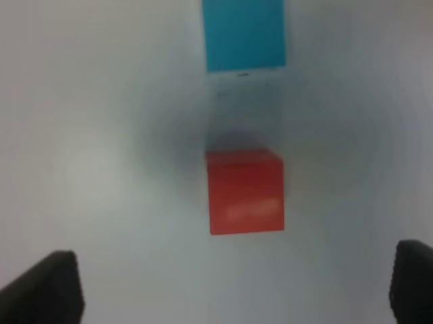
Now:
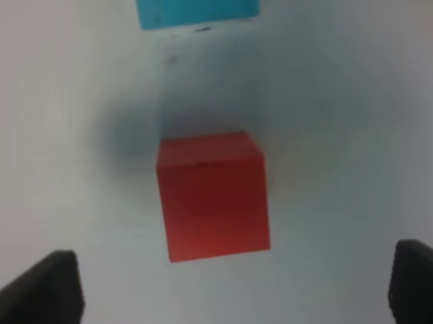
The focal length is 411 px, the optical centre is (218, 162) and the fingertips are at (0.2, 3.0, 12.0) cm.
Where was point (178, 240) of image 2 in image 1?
[218, 218]
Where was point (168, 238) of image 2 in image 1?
[210, 216]
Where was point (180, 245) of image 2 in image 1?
[219, 222]
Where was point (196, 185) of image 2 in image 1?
[234, 178]
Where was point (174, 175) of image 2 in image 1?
[220, 171]
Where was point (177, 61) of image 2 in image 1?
[224, 96]
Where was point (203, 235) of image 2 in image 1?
[236, 215]
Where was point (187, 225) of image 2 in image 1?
[225, 206]
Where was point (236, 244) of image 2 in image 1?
[259, 224]
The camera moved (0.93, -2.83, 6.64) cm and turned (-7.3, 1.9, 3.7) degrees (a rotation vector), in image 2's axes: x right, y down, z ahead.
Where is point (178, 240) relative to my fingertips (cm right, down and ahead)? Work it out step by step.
Match in image 1: (218, 218)
Lens distortion: small
Without the rotation = (218, 218) rotated by (7.3, -1.9, -3.7) degrees = (206, 166)
Shift in y = 166 - 240 = -74 px
Pixels from centre = 166 - 162 = 4 px
Depth = (focal length × move down - pixels from centre × move ahead) / shift = (411 × (-2.83) - 4 × 6.64) / (-74) = (-1163.13 - 26.56) / (-74) = -1189.69 / (-74) = 16.1 cm
Right of the camera = (x - centre x) × depth / focal length = (178 - 218) × 16.1 / 411 = -1.6 cm
Down from the camera = (y - centre y) × depth / focal length = (240 - 162) × 16.1 / 411 = 3.1 cm
From the fingertips = (right, down, depth) - fingertips = (-1.6, 3.1, 16.1) - (0.2, 3.0, 12.0) = (-1.8, 0.1, 4.1) cm
Would the fingertips close on that exact spot? no
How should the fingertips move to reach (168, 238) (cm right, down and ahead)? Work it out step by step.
Match in image 1: (210, 216)
Lens distortion: small
Without the rotation = (210, 216) rotated by (7.3, -1.9, -3.7) degrees = (198, 164)
Shift in y = 164 - 238 = -74 px
Pixels from centre = 164 - 162 = 2 px
Depth = (focal length × move down - pixels from centre × move ahead) / shift = (411 × (-2.83) - 2 × 6.64) / (-74) = (-1163.13 - 13.28) / (-74) = -1176.41 / (-74) = 15.9 cm
Right of the camera = (x - centre x) × depth / focal length = (168 - 218) × 15.9 / 411 = -1.9 cm
Down from the camera = (y - centre y) × depth / focal length = (238 - 162) × 15.9 / 411 = 2.9 cm
From the fingertips = (right, down, depth) - fingertips = (-1.9, 2.9, 15.9) - (0.2, 3.0, 12.0) = (-2.1, -0.1, 3.9) cm
Would the fingertips close on that exact spot? no
